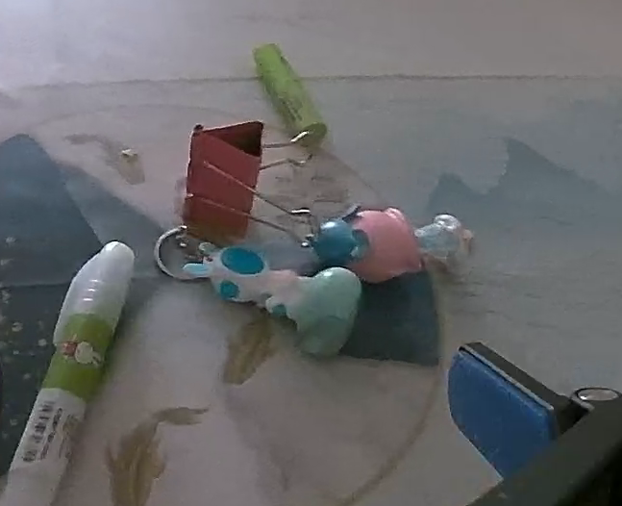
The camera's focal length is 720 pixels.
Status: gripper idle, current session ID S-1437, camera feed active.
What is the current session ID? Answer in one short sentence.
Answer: The current session ID is S-1437.
How far does the green cylinder near [288, 87] lie from the point of view of this shot, in meters? A rough figure will do. Number only.
Answer: 0.41
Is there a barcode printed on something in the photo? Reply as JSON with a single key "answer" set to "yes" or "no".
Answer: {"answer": "yes"}
Check whether pixel [203, 219] lies at a greater depth than the white pen-like tube near [70, 357]. Write 1 for yes and 0 for no.
Answer: 1
what depth is pixel [123, 422] at
Measure in meters. A rough figure will do. Number only.
Answer: 0.27
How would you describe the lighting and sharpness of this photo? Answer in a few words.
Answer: Dim lighting, slightly blurry
Tell me how far into the scene pixel [275, 64] sits, measured from the camera. Measure in meters. A rough figure will do. Number only.
Answer: 0.42
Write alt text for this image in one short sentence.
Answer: Several small items, including colorful charms and a binder clip, lie on a patterned surface.
